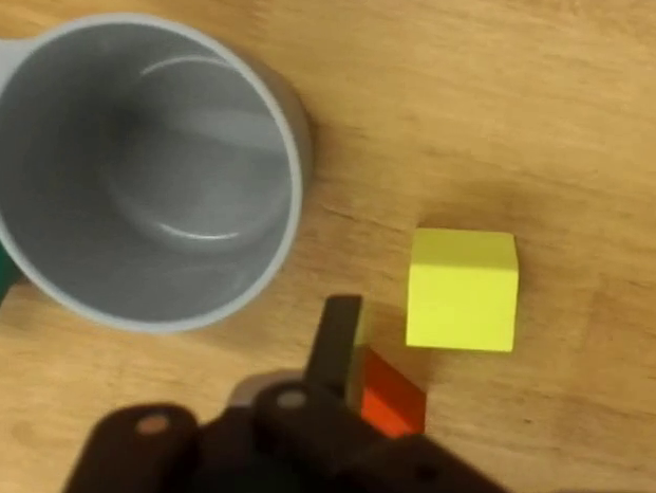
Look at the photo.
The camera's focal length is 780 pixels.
Prompt: What's the actual width across the yellow cube at (463, 289) in centimeters? Just the number.
Response: 3.5

Prompt: Find the depth of the yellow cube at (463, 289). Answer in centimeters. Just the number.
Response: 23.9

Prompt: how far away is the orange-red block at (393, 399) from the camera in this shot
Answer in centimeters. Just the number.
Response: 25.8

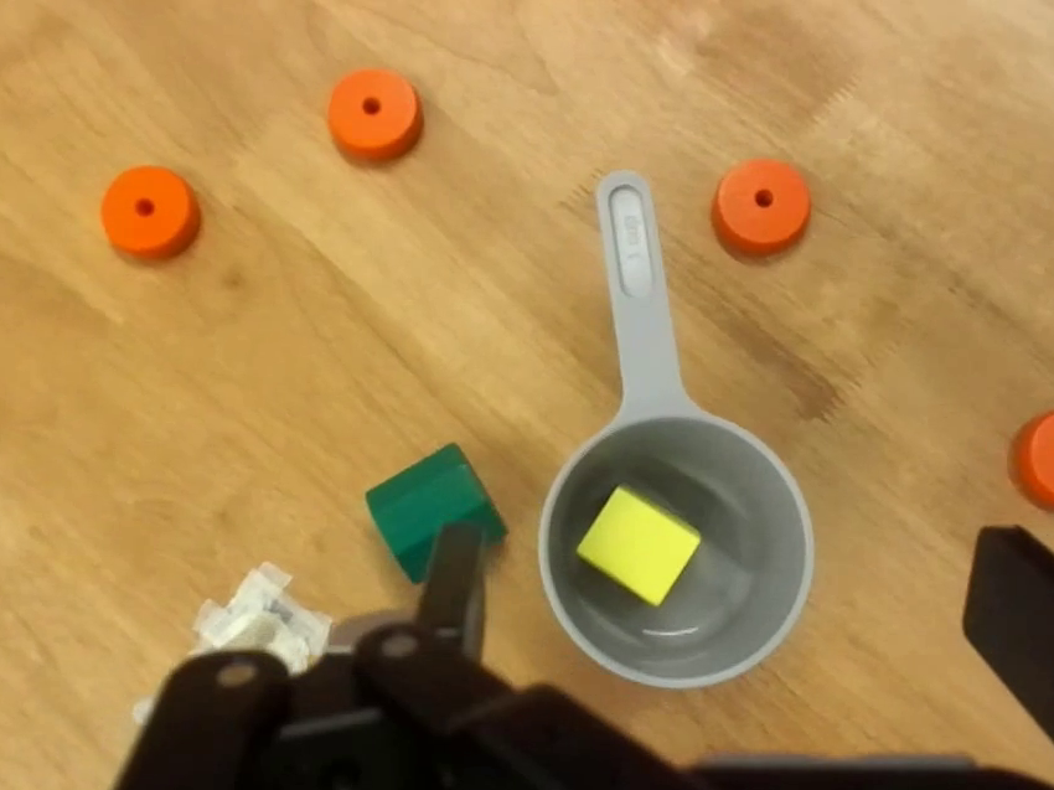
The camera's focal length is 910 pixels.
Prompt: Find the depth of the yellow cube at (637, 545). Answer in centimeters. Just the number.
Response: 30.8

Prompt: how far away is the green faceted block at (430, 501) from the camera in this shot
Answer in centimeters. Just the number.
Response: 30.8

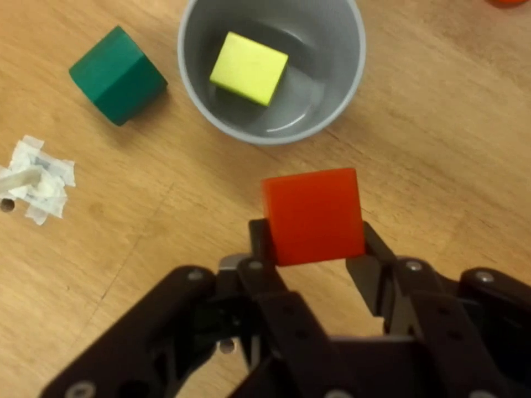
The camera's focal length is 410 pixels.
Prompt: Find the depth of the orange-red cube-shaped block at (314, 218). Answer in centimeters. Just the number.
Response: 14.3

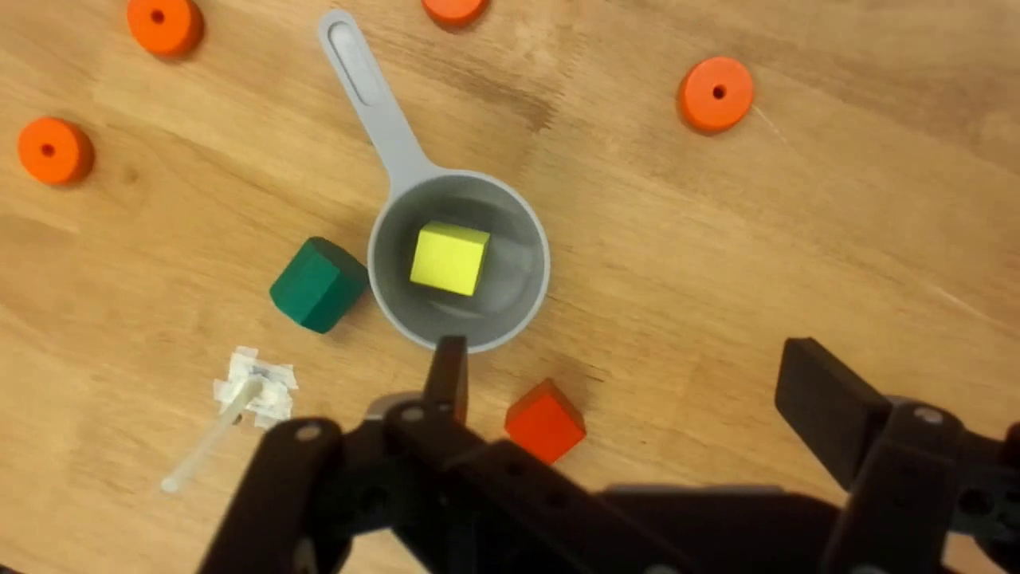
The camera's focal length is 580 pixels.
Prompt: Find the depth of the green hexagonal block at (318, 285). Answer in centimeters. Just the number.
Response: 29.8

